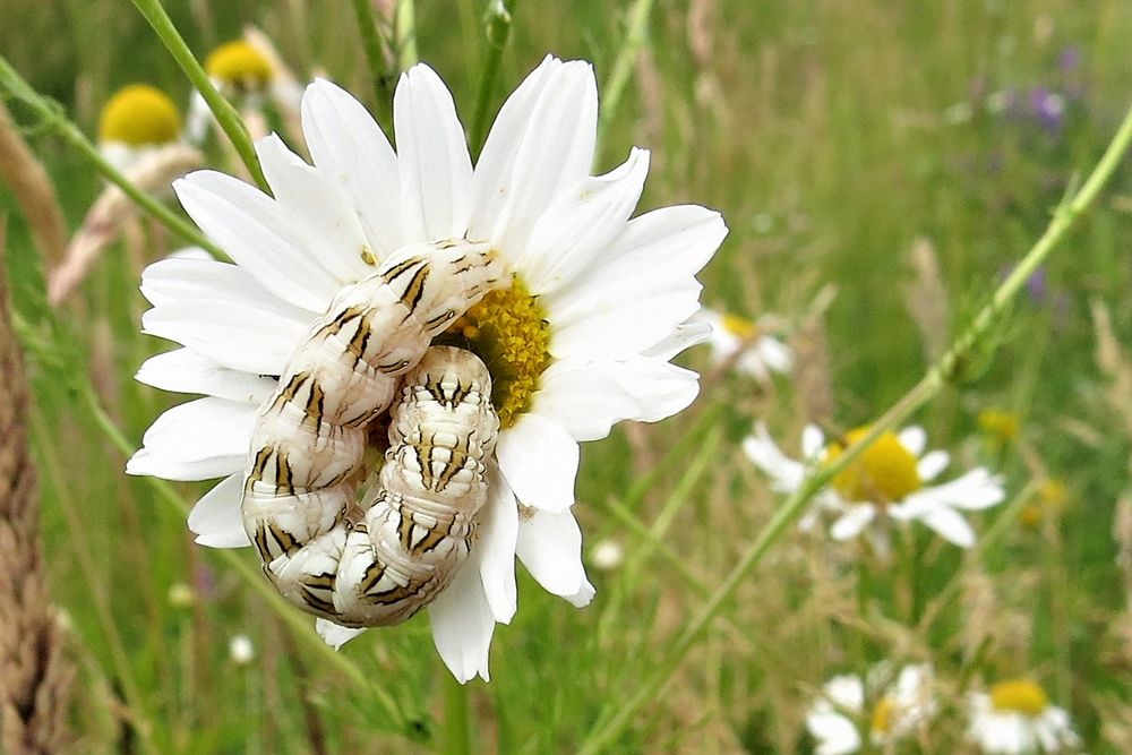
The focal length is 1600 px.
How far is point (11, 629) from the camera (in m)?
0.123
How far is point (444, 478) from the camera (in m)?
0.100
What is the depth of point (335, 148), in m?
0.103
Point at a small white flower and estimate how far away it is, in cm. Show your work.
Location: (525, 328)
Edge pixels: (145, 319), (697, 297)
Size in pixels = √((697 − 145)² + (319 − 297)²) = 552 px
True size ≈ 3.6 cm
Depth = focal length × true size / size in pixels = 1600 × 3.6 / 552 = 10.4 cm
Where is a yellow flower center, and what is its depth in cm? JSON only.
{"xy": [507, 345], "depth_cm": 11.0}
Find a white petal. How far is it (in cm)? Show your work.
Location: (536, 152)
Edge pixels: (490, 240), (581, 61)
Size in pixels = √((581 − 490)² + (240 − 61)²) = 201 px
True size ≈ 1.3 cm
Depth = focal length × true size / size in pixels = 1600 × 1.3 / 201 = 10.3 cm
